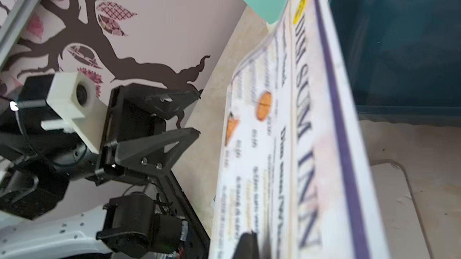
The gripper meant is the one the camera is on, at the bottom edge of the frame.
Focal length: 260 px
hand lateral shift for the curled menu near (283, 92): 8 millimeters right.
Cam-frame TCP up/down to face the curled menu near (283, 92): Up.
